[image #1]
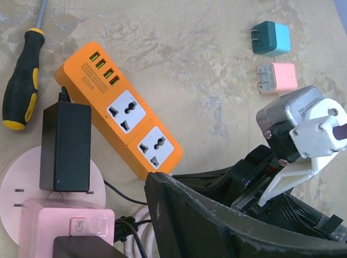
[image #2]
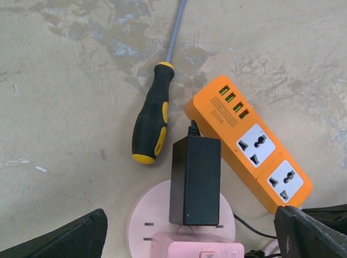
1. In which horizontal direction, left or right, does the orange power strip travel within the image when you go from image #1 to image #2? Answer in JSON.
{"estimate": "right"}
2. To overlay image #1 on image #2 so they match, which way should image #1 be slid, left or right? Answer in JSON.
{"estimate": "right"}
